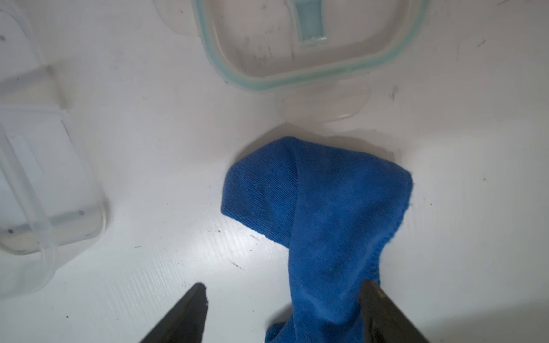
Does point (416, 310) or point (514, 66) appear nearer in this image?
point (514, 66)

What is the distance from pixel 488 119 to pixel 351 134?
4.14 inches

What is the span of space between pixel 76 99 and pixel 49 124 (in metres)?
0.03

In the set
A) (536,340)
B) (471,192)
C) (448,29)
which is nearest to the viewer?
(448,29)

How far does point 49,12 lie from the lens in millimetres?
167

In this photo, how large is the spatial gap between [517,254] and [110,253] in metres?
0.36

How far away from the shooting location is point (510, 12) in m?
0.15

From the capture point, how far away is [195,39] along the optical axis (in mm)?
164

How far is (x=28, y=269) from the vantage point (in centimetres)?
21.1

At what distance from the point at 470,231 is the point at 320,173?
0.15m

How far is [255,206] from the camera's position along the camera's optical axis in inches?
6.08

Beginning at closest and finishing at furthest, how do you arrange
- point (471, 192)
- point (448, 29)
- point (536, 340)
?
1. point (448, 29)
2. point (471, 192)
3. point (536, 340)

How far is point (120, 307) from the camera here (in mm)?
214

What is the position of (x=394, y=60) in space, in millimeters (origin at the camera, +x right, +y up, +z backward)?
(90, 77, -160)

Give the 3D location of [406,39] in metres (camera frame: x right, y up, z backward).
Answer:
(0.097, 0.090, -0.157)

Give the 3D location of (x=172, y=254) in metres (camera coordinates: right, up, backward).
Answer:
(-0.093, -0.071, -0.200)

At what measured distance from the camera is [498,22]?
15.2 cm

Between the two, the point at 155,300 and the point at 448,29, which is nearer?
the point at 448,29

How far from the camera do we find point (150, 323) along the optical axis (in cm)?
21.6

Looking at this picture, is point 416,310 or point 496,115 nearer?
point 496,115

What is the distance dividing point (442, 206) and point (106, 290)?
0.31 m

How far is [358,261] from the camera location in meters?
0.16

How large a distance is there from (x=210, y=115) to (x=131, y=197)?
0.322 feet
